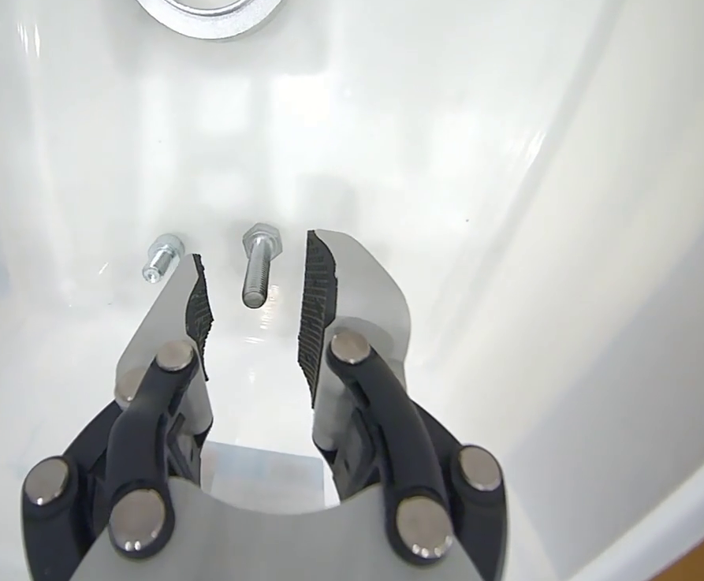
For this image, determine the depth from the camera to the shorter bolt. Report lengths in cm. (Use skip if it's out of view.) ~13.1 cm
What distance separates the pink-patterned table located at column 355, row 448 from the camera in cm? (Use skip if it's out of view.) skip
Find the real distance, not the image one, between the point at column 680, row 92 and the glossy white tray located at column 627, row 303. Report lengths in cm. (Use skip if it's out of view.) ~9.0 cm
